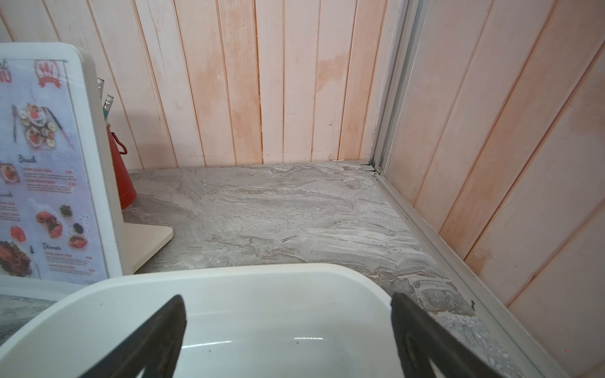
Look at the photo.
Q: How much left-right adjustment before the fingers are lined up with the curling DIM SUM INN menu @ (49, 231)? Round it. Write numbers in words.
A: Left twenty-four centimetres
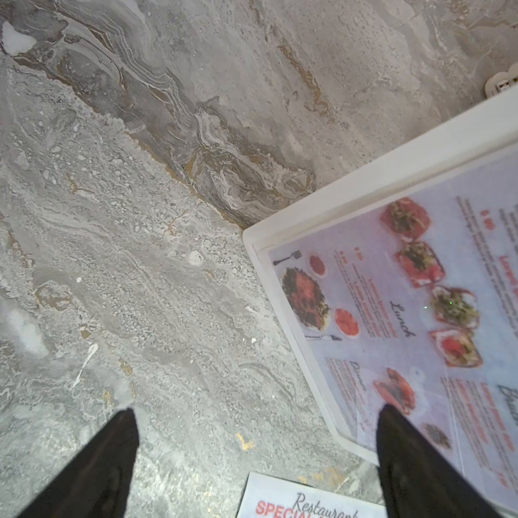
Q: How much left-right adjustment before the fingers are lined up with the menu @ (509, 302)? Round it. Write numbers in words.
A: Right nine centimetres
